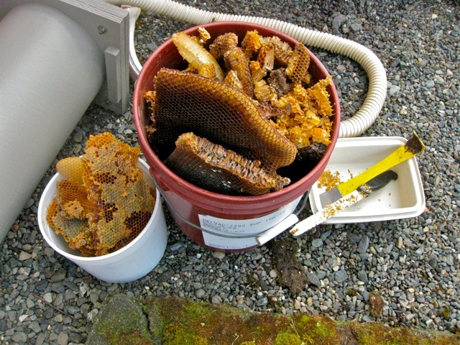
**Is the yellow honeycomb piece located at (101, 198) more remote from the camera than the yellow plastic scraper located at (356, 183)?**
Nope.

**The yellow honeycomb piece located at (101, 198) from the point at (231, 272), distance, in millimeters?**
270

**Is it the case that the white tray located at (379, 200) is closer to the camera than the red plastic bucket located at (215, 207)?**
Nope.

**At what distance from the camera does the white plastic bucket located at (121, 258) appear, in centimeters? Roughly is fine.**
96

